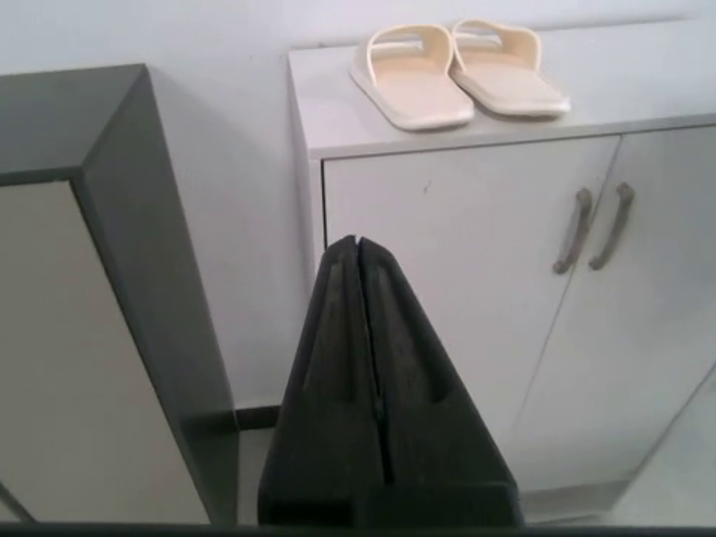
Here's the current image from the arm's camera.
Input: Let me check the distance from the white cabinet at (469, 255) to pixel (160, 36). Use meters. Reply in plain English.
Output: It's about 0.362 m.
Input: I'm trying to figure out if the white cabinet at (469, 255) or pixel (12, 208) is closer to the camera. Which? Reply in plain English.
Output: Pixel (12, 208) is nearer.
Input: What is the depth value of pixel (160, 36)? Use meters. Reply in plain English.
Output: 0.464 m from the camera.
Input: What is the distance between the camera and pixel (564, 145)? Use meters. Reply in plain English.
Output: Its depth is about 0.340 m.
